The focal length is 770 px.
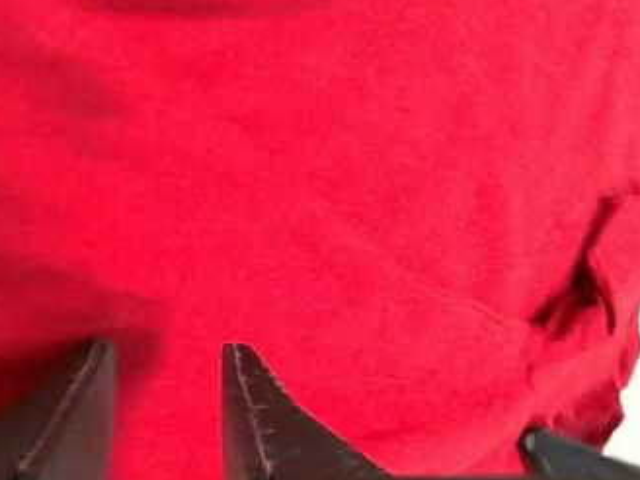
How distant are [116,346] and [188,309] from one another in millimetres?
19

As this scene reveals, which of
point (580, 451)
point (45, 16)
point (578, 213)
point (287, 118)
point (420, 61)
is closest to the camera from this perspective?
point (45, 16)

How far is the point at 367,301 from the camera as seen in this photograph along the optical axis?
218 millimetres

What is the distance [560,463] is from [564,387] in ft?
0.13

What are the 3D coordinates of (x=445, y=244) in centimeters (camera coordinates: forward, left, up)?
(25.2, -3.9, -0.2)

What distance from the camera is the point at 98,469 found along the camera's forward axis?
14.5 cm

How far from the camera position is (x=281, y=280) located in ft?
0.60

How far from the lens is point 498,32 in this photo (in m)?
0.23

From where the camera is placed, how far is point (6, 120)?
0.373 feet

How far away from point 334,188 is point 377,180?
0.061 feet

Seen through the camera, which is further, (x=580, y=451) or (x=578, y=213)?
(x=580, y=451)

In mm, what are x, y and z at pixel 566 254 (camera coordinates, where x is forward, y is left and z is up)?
(363, -108, -7)

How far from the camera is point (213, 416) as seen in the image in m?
0.18

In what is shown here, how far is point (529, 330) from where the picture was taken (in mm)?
355

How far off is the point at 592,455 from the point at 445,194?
26.4cm

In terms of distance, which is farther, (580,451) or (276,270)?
(580,451)

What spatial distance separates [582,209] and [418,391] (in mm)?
130

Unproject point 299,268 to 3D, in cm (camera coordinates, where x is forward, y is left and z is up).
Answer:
(18.6, 0.5, -0.7)

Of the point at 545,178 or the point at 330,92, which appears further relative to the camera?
the point at 545,178

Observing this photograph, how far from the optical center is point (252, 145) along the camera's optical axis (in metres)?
0.16

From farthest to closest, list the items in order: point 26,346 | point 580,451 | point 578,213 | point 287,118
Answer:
1. point 580,451
2. point 578,213
3. point 287,118
4. point 26,346

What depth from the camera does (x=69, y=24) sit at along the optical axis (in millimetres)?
113

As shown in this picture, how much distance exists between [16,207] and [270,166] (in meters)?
0.06
